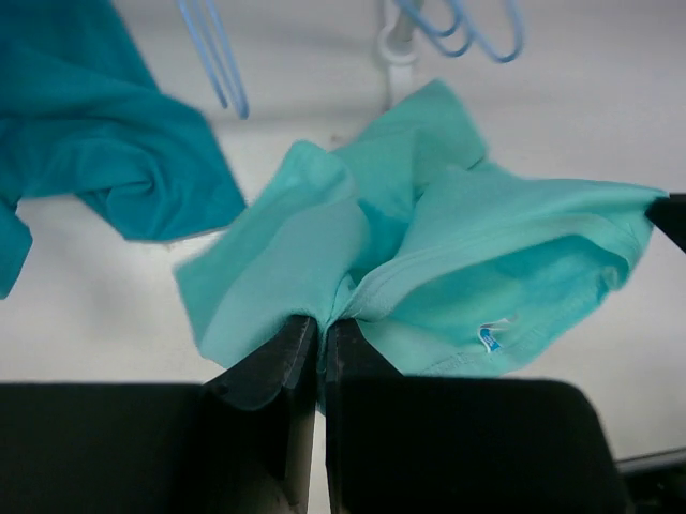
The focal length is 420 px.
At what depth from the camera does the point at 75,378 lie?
0.455 metres

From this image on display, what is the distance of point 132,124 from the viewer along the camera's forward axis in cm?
47.4

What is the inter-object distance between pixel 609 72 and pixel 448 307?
22.57 inches

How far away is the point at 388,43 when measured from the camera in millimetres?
513

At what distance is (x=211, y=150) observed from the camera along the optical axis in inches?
19.08

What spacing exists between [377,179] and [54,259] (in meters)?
0.372

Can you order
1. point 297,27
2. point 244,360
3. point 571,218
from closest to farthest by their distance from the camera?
point 244,360 < point 571,218 < point 297,27

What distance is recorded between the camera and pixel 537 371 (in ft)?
1.729

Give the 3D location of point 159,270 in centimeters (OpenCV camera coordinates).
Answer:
(-20.6, 0.8, 47.8)

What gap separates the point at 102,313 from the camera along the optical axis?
1.526 ft

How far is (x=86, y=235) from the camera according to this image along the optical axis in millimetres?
471

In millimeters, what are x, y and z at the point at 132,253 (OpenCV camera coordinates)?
(-236, -12, 476)

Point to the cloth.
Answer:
[472, 268]

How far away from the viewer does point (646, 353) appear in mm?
550

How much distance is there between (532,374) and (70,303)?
0.555 metres

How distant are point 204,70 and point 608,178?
21.71 inches

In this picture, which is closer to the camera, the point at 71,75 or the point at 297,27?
the point at 71,75

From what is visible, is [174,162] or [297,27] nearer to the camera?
[174,162]
